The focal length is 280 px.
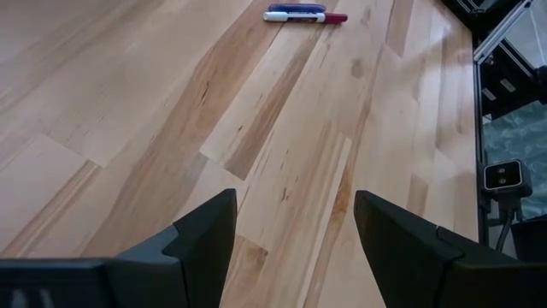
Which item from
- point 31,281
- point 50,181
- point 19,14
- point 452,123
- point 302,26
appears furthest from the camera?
point 452,123

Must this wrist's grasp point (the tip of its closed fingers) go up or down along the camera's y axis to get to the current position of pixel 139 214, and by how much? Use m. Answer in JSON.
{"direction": "down", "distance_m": 0.020}

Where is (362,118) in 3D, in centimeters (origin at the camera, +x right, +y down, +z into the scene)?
(10.6, -4.6, 33.6)

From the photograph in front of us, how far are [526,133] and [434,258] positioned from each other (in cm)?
294.4

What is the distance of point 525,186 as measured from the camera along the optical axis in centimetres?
36.2

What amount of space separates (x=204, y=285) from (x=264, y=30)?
11.51 inches

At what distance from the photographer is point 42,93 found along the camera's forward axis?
0.597ft

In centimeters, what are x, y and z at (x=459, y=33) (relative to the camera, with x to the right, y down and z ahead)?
(40.7, -27.1, 60.6)

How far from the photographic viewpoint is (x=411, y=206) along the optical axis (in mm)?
322

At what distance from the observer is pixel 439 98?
0.450m

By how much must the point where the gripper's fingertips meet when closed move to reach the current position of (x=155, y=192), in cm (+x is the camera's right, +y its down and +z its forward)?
(-9.4, 0.6, 8.5)

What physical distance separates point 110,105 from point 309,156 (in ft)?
0.574

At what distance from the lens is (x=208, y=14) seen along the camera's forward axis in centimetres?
27.5

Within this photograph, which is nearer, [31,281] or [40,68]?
[31,281]

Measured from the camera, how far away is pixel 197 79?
0.244 m

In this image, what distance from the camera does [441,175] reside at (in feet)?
1.229

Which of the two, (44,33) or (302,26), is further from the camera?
(302,26)

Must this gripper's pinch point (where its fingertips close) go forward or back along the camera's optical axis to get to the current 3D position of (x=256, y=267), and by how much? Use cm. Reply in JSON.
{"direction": "forward", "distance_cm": 10.1}

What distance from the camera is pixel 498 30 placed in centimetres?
58.1

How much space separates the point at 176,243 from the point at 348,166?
0.253 metres

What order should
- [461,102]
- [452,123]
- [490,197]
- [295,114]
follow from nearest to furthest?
[295,114] → [490,197] → [452,123] → [461,102]

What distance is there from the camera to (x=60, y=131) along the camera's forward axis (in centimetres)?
17.9

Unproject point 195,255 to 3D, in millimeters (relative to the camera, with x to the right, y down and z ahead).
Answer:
(-18, 22, 62)

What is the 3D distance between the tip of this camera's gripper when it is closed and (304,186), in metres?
0.151

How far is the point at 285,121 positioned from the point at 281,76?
54mm

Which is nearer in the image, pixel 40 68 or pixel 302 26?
pixel 40 68

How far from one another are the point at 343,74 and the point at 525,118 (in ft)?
9.167
